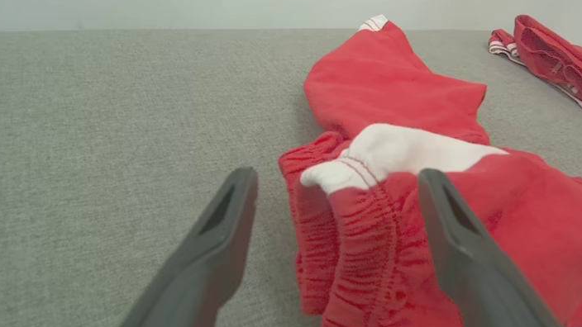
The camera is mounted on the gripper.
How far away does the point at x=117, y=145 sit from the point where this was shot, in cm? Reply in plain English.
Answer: Depth: 21 cm.
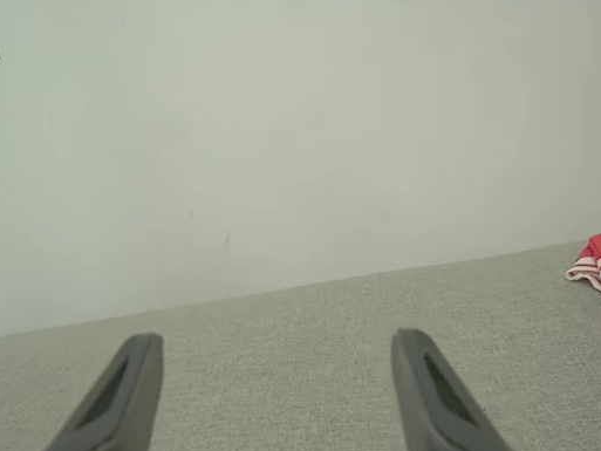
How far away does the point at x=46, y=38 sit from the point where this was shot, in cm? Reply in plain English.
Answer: Depth: 60 cm.
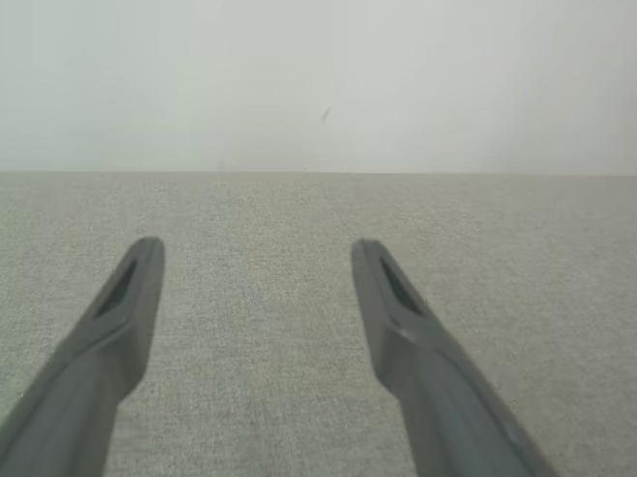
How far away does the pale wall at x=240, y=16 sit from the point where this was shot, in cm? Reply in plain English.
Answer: Depth: 47 cm.
